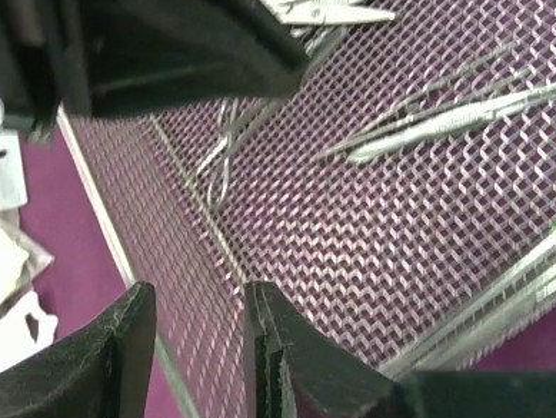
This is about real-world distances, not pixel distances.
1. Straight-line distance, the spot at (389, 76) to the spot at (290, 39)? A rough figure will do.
Just about 8 cm.
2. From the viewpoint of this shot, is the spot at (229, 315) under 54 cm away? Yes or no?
yes
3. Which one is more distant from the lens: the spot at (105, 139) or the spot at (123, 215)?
I think the spot at (105, 139).
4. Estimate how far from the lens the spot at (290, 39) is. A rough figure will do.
It's roughly 21 cm from the lens.
